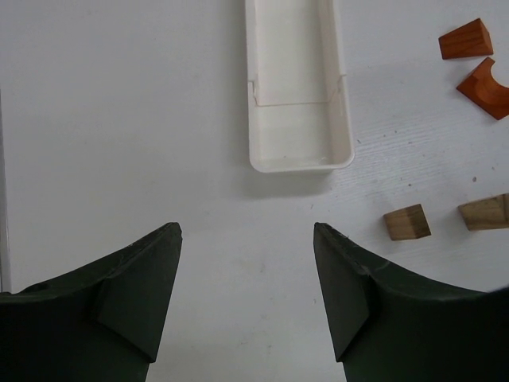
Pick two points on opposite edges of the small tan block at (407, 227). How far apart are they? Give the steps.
Real size ≈ 2.8 cm
Edges: (402, 209), (411, 239)
Size in pixels = √((411 − 402)² + (239 − 209)²) = 31 px
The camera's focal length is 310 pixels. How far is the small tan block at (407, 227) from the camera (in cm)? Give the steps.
Depth = focal length × real size / size in pixels = 310 × 2.8 / 31 = 28.0 cm
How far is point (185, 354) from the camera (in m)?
0.32
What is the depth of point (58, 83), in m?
0.38
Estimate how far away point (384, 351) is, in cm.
6.7
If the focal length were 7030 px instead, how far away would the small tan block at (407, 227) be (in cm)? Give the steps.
Depth = focal length × real size / size in pixels = 7030 × 2.8 / 31 = 635.0 cm
